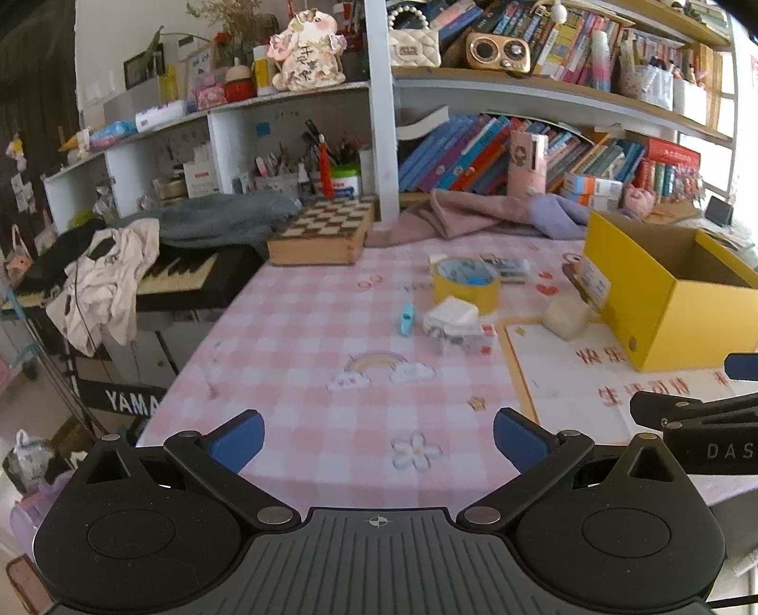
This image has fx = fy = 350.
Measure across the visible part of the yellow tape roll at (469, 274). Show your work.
Physical size ~ 8.2 cm
Edges: (433, 280), (499, 289)
Size in pixels = sqrt((499 - 433)**2 + (289 - 280)**2) = 67 px
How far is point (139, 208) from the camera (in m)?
0.902
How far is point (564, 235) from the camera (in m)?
0.636
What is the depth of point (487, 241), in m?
0.629
